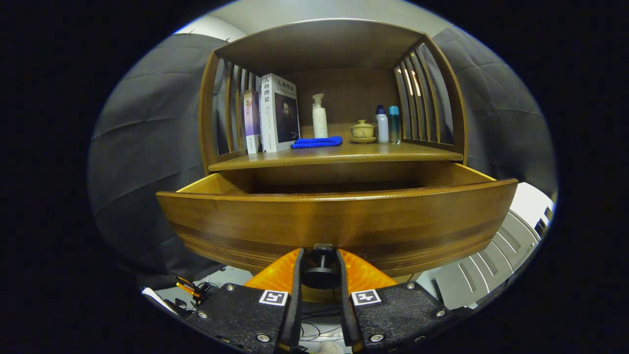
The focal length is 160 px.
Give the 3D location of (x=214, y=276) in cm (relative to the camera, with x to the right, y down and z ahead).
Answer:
(-74.8, 76.3, 78.0)

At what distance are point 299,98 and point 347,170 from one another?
1.291ft

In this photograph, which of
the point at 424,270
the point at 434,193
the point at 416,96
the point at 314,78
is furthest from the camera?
the point at 314,78

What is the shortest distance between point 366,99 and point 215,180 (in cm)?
58.2

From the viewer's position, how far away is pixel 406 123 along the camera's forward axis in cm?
48.3

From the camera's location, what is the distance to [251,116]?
413 millimetres

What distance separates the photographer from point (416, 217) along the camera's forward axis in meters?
0.12

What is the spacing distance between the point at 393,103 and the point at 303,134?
0.38m

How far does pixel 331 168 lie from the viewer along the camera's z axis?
413 mm

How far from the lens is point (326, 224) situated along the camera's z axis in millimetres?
133

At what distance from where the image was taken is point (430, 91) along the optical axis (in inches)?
10.13

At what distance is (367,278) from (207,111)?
419 millimetres

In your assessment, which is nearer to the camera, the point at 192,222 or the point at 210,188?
the point at 192,222

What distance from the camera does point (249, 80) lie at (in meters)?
0.42

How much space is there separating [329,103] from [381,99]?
0.20 m

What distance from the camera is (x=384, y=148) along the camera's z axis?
12.94 inches

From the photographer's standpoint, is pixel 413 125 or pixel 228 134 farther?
pixel 413 125

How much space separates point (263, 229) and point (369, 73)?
68.6 cm

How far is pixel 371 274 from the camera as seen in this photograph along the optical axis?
87mm

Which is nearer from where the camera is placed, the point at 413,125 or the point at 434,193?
the point at 434,193

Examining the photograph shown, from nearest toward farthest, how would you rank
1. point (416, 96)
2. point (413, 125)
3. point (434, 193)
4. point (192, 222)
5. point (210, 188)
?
point (434, 193) → point (192, 222) → point (210, 188) → point (416, 96) → point (413, 125)

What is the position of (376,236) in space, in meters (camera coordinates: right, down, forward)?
(0.052, 0.055, 0.132)

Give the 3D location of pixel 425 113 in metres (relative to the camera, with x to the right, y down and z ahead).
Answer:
(0.288, -0.218, 0.325)
